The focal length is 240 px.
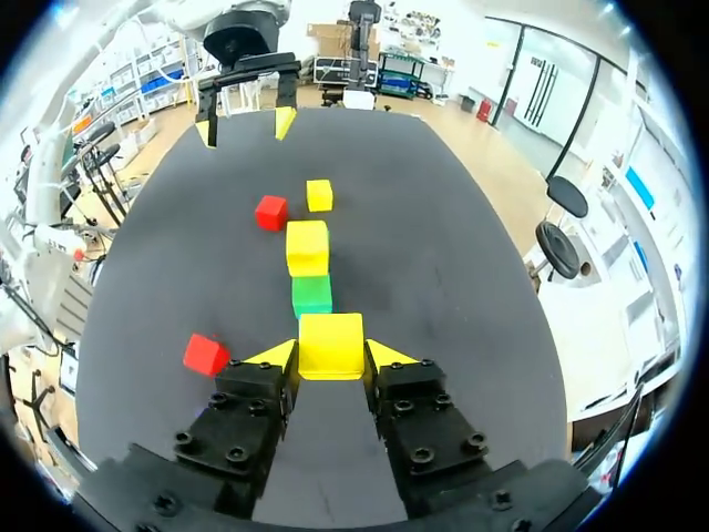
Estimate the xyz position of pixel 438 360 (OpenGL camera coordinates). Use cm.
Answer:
(10.1, -10.5, -20.8)

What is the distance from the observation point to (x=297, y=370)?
0.091 meters

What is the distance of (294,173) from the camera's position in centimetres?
35.9

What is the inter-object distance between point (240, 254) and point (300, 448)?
220 millimetres

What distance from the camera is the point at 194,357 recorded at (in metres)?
0.162

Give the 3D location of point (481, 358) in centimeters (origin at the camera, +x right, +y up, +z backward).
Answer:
(15.8, -11.2, -20.9)

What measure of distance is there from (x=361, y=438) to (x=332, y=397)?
49 millimetres

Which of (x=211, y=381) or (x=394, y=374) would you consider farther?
(x=211, y=381)

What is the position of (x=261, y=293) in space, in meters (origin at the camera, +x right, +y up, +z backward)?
(-0.082, -0.038, -0.237)

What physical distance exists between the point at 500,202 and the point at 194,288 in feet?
7.332

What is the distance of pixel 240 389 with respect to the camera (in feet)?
0.201

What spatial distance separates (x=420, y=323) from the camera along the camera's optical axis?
0.760ft

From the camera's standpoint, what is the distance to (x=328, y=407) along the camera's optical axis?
178 millimetres

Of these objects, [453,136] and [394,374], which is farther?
[453,136]

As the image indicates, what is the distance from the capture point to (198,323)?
0.209m

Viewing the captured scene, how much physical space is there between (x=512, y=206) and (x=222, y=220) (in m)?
2.285

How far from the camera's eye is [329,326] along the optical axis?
0.104 meters

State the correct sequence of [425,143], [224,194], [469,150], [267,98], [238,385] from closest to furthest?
1. [238,385]
2. [224,194]
3. [425,143]
4. [469,150]
5. [267,98]

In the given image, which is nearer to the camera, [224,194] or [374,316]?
[374,316]

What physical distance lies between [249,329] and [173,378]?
0.104 metres

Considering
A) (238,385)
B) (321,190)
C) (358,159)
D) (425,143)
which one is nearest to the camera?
(238,385)

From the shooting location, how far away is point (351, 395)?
0.610 ft

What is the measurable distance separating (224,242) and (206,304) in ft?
0.281
